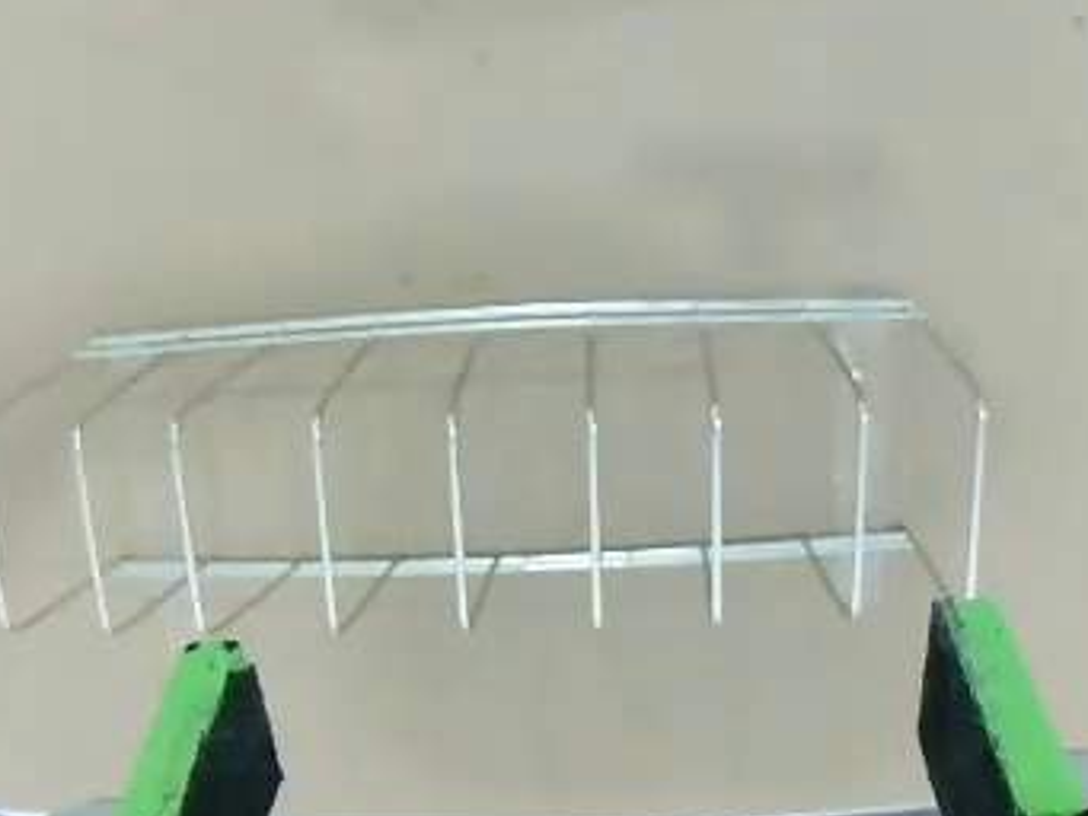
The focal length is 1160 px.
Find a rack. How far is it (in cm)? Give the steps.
Pixel: (470, 451)
Opposite edges: (472, 309), (482, 612)
Apparent size = sqrt((482 - 472)**2 + (612 - 309)**2) = 303 px
Actual size ~ 11.2 cm
Distance = focal length * actual size / apparent size = 1160 * 11.2 / 303 = 42.9 cm
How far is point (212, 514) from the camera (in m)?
0.417
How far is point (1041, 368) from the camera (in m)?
0.402
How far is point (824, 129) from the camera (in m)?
0.385
